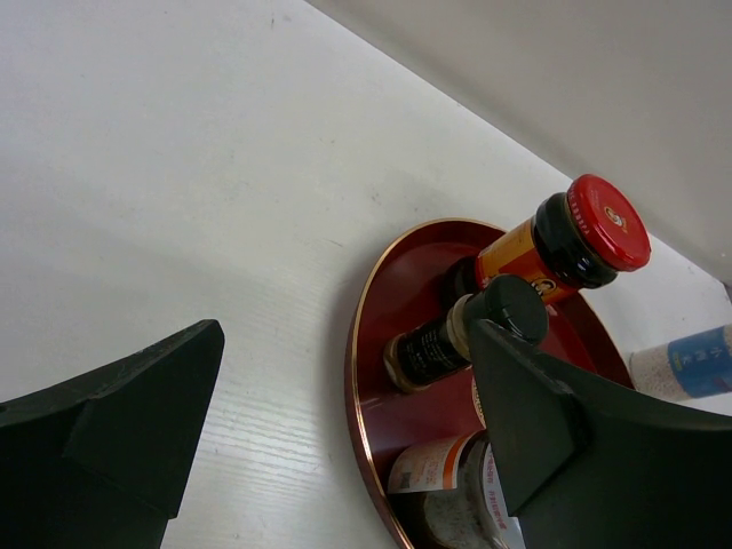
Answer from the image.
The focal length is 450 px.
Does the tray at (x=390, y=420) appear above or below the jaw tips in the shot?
below

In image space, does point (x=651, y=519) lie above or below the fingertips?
below

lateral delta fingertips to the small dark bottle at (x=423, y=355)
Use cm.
right 4.5 cm

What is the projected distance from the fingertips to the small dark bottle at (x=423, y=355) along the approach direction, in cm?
5.6 cm

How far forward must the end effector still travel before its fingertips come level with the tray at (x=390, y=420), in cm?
3.0 cm

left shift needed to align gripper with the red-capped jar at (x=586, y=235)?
no

